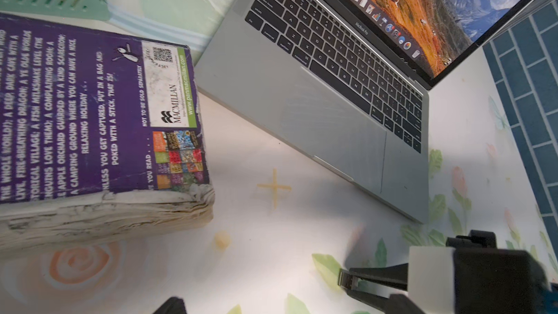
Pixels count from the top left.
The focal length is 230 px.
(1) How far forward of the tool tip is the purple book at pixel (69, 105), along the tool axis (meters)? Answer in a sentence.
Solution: The remaining forward travel before the fingers are even with the purple book at pixel (69, 105) is 0.071 meters.
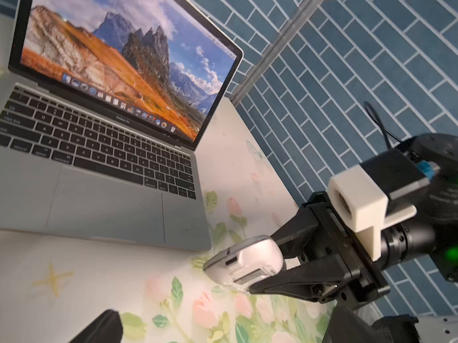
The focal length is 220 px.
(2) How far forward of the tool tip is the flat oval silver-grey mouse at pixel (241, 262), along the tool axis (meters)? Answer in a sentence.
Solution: The remaining forward travel before the fingers are even with the flat oval silver-grey mouse at pixel (241, 262) is 0.068 meters.
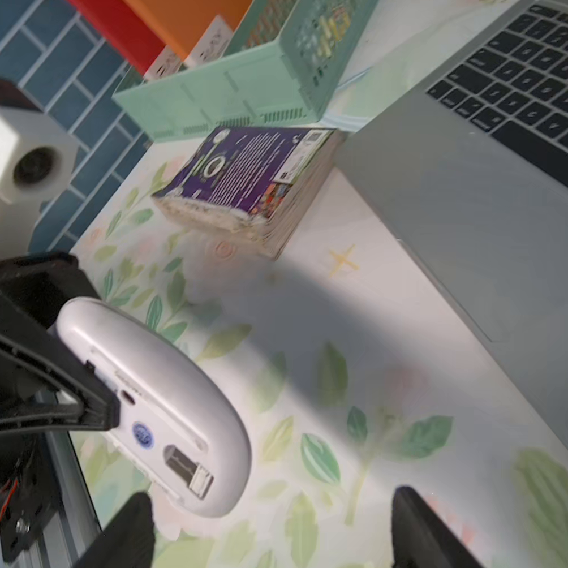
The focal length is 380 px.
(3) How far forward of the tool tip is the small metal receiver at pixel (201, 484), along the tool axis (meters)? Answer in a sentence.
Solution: The remaining forward travel before the fingers are even with the small metal receiver at pixel (201, 484) is 0.038 meters.
